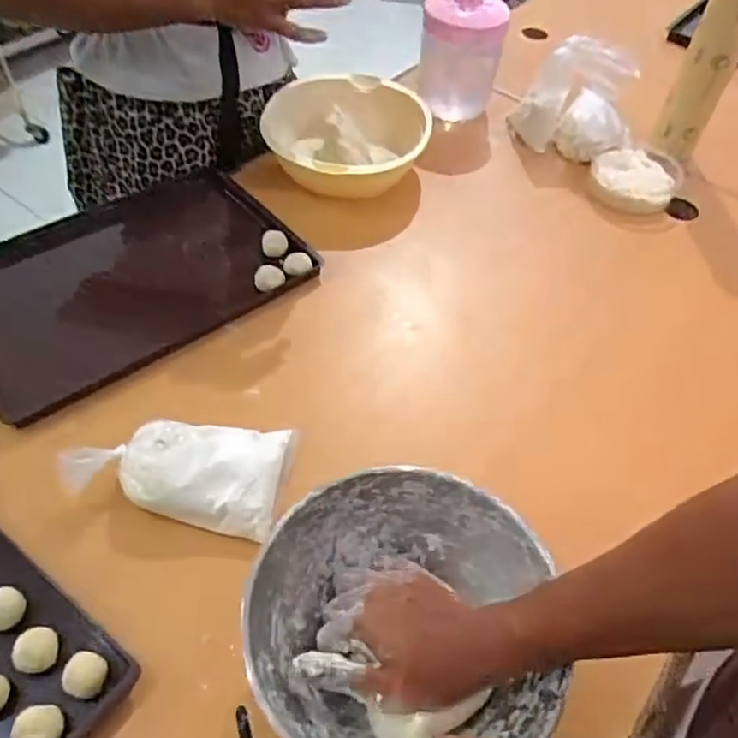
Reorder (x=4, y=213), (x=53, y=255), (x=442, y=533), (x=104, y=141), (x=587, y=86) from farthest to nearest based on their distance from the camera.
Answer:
(x=4, y=213) → (x=587, y=86) → (x=104, y=141) → (x=53, y=255) → (x=442, y=533)

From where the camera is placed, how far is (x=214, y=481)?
0.558 meters

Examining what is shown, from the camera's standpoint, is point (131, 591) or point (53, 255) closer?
point (131, 591)

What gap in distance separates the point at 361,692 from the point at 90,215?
2.048 ft

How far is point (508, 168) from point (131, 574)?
75.6cm

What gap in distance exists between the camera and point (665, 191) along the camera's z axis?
0.879m

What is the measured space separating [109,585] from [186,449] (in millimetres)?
122

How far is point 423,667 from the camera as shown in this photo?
0.443 metres

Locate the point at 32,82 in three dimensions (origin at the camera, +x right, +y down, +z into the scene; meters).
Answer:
(-1.043, -0.887, 2.049)

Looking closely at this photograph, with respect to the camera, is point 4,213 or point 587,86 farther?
point 4,213

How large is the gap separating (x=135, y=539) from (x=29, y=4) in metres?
0.590

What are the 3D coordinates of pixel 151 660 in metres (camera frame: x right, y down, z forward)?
(-0.159, 0.214, 0.485)

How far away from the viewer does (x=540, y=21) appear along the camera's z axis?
1.381m

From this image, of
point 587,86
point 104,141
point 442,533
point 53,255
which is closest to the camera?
point 442,533

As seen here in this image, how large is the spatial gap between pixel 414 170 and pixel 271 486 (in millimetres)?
534

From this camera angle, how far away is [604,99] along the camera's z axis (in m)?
0.959

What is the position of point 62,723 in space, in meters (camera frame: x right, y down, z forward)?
(-0.209, 0.243, 0.453)

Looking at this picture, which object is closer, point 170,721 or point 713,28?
point 170,721

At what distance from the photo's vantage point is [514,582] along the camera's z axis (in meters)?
0.506

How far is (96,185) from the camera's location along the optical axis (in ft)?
2.957

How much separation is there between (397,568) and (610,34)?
141.8 cm

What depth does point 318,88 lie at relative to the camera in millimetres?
905

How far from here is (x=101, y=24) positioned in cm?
72.7
